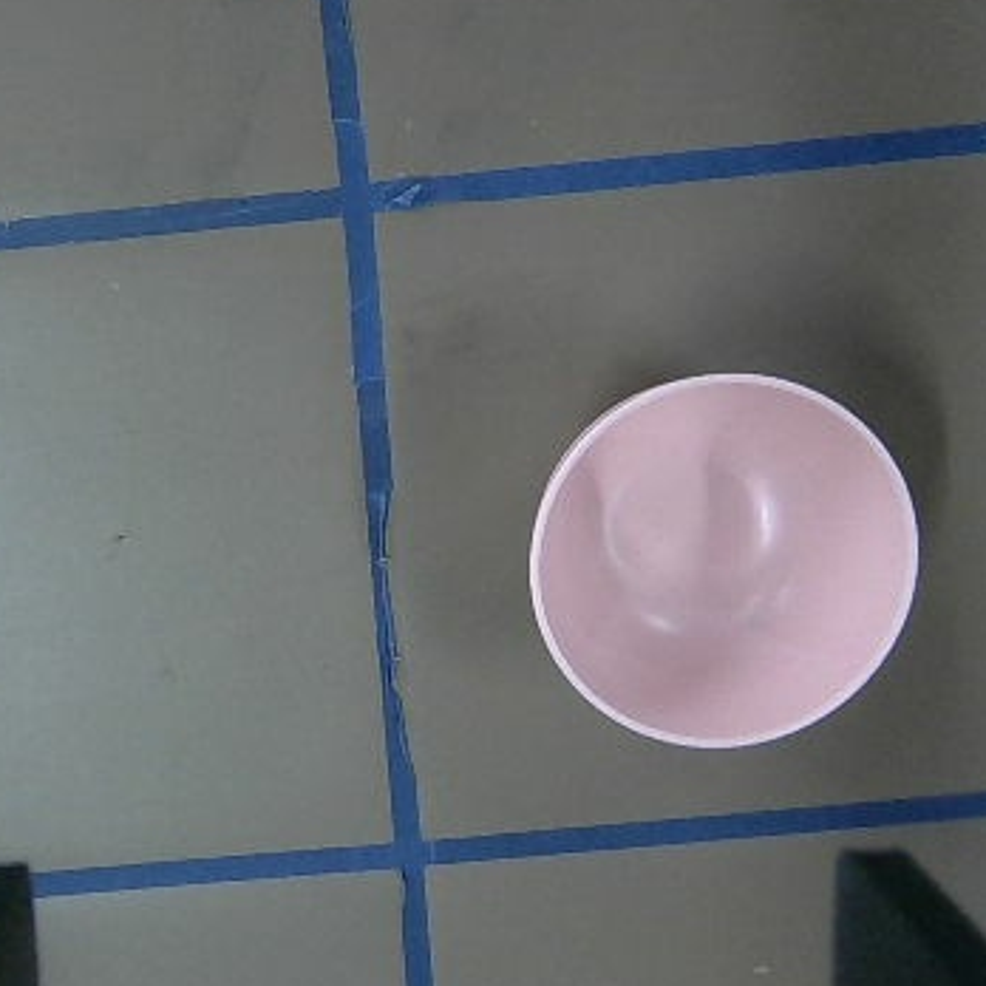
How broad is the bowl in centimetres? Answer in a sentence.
For the bowl, the width is 11.8 centimeters.

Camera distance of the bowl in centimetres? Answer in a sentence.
In camera coordinates, the bowl has a depth of 45.8 centimeters.

